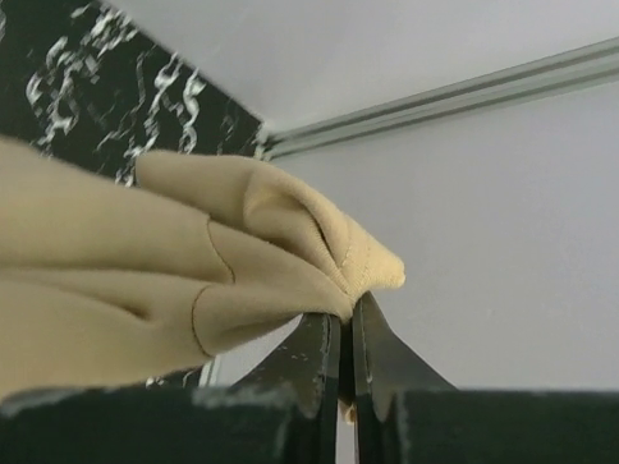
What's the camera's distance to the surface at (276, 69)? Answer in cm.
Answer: 63 centimetres
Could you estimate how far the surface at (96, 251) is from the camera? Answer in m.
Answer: 0.15 metres
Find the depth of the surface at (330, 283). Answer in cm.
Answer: 12 centimetres
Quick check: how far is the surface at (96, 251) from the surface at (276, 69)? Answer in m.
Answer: 0.52 metres
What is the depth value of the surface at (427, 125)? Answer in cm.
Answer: 61 centimetres
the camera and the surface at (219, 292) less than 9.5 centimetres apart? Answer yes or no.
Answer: No
